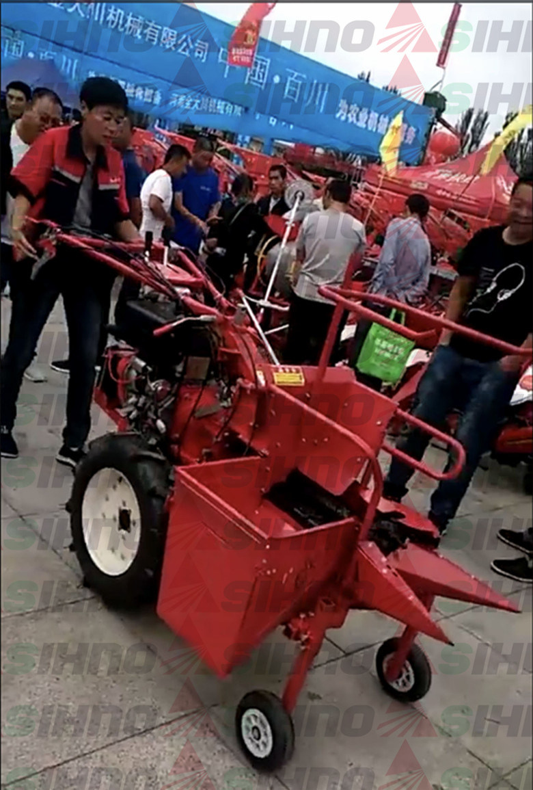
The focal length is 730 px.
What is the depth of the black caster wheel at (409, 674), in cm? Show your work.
Edge pixels: (398, 638), (398, 701)
Physical size ≈ 14.2 cm
Size in the image = 701 - 638 = 63 px
Depth = focal length * physical size / size in the image = 730 * 14.2 / 63 = 164.5 cm
